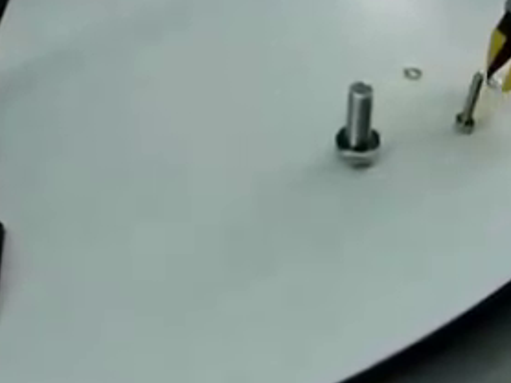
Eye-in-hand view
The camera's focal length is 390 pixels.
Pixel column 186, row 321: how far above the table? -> 0 centimetres
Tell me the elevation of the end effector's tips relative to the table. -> 12 centimetres
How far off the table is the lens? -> 25 centimetres
